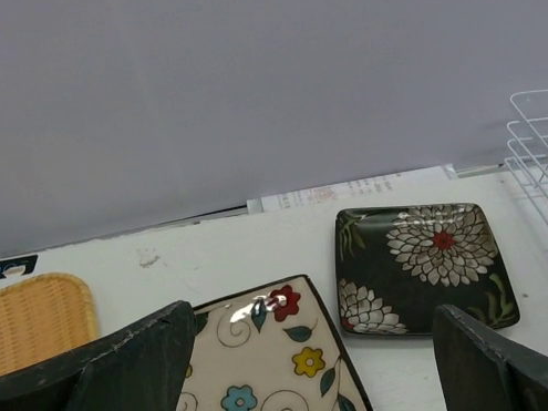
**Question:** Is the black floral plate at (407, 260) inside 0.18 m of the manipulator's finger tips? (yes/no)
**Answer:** No.

